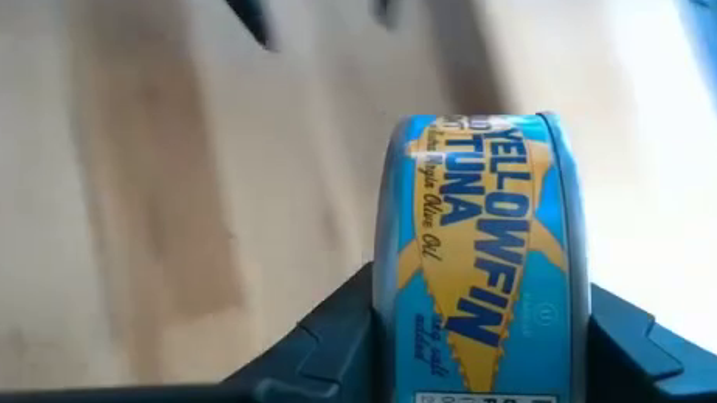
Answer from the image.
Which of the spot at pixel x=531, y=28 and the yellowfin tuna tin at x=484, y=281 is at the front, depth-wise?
yellowfin tuna tin at x=484, y=281
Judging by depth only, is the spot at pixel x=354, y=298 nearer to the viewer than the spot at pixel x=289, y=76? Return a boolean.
True
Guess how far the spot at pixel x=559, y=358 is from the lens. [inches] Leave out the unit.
2.7
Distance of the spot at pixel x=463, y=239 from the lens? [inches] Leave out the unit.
2.9
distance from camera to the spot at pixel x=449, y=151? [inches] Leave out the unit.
3.3
